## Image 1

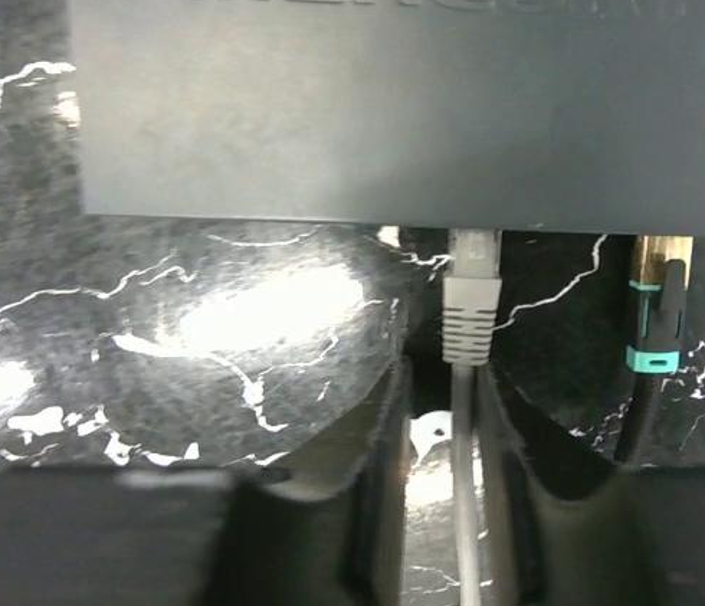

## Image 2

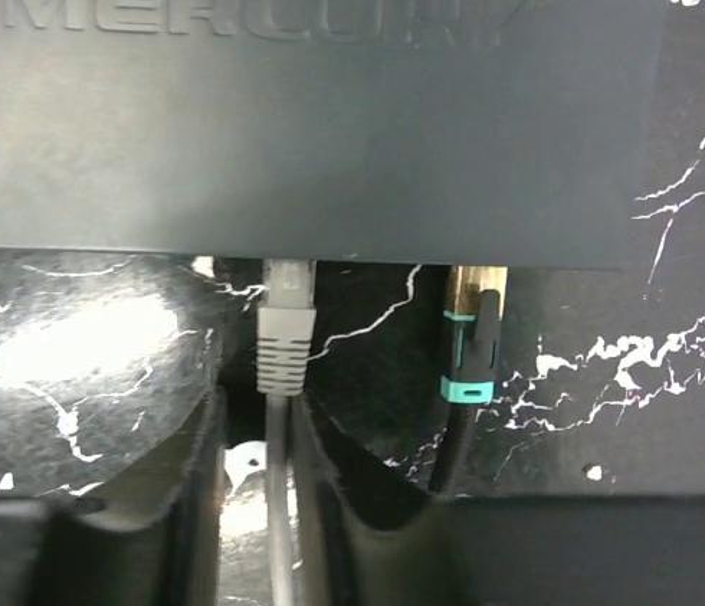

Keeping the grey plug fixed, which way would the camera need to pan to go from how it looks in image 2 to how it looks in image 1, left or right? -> Left.
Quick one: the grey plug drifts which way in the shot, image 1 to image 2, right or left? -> Left.
